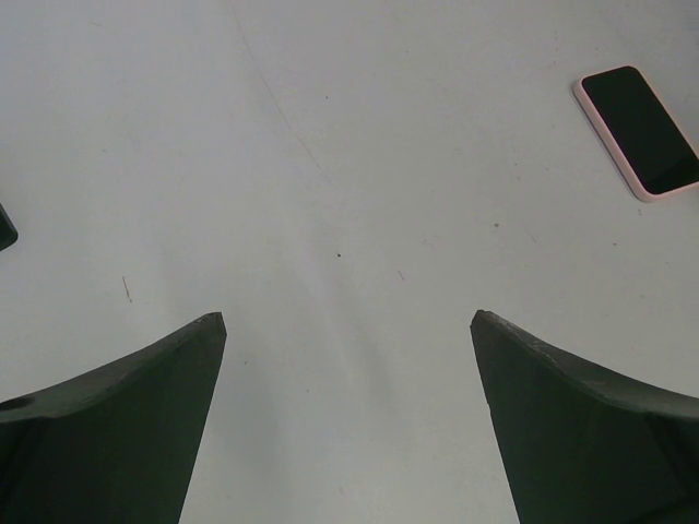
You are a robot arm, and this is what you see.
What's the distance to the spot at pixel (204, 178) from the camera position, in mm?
It's 411 mm away.
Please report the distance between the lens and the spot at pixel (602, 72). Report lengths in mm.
The camera is 467 mm from the spot at pixel (602, 72).
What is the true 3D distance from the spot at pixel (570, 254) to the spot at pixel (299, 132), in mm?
288 mm
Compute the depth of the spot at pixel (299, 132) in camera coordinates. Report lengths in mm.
I'd say 431 mm.
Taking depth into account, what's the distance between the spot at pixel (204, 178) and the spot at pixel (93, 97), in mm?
Estimated: 157 mm.
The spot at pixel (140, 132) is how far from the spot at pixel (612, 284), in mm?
Around 478 mm.
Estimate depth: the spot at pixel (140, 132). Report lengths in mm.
Depth: 426 mm.
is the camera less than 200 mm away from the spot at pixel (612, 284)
No.
